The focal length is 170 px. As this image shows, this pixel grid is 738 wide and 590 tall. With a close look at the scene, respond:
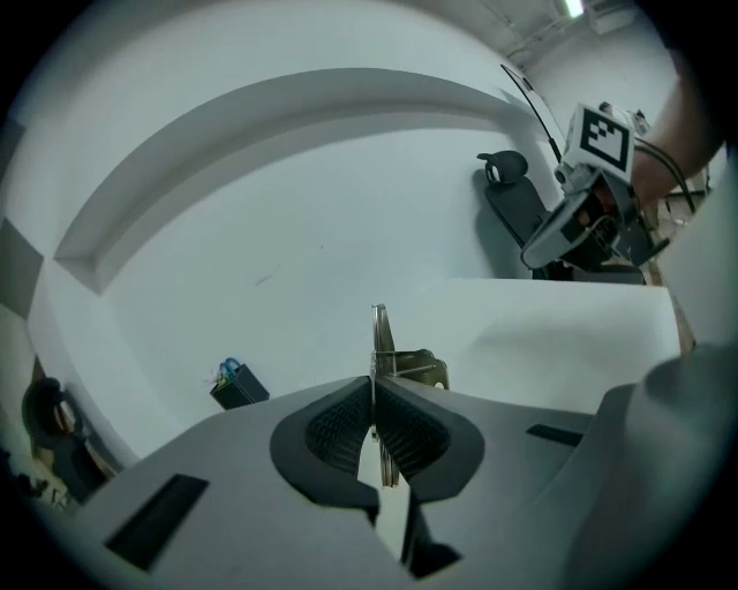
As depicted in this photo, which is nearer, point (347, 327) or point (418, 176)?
point (347, 327)

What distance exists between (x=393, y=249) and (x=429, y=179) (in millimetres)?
350

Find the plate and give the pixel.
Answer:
(377, 338)

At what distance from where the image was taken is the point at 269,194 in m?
0.415

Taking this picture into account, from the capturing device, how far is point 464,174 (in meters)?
0.667

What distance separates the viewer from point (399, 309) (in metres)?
0.573

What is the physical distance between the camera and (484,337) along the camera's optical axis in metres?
0.293

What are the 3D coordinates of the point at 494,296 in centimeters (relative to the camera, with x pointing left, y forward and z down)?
(-31.1, 38.4, 0.6)

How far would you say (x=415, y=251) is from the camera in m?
0.587

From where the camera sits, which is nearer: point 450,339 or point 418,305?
point 450,339

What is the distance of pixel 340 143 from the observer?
0.472 m

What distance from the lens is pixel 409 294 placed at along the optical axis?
0.587m

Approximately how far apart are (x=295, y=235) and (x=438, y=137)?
0.781m

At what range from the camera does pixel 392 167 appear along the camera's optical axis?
54.1 centimetres

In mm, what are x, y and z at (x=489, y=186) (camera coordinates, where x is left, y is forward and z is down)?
(-503, 579, -456)

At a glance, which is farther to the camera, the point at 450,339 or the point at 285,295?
the point at 285,295

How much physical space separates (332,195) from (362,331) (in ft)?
1.403

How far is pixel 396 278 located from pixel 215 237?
0.555 metres
